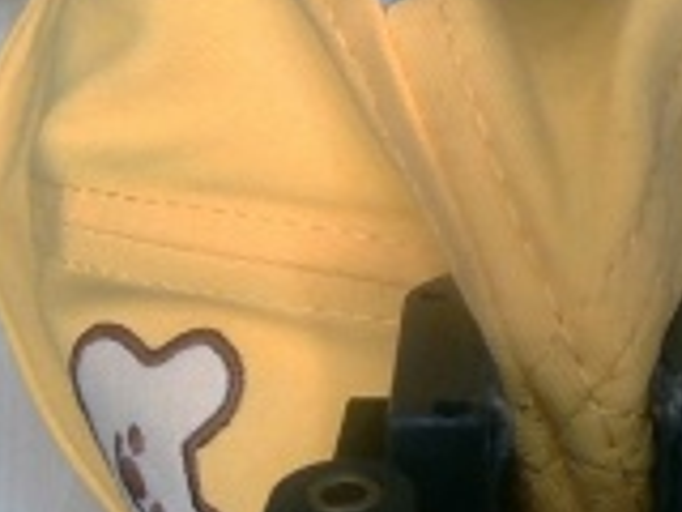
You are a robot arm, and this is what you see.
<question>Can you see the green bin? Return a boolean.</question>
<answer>False</answer>
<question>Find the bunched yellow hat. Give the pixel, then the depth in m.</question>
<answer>577,441, 0.08 meters</answer>
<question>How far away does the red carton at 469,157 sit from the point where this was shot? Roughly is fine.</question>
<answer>No red carton in this image.</answer>
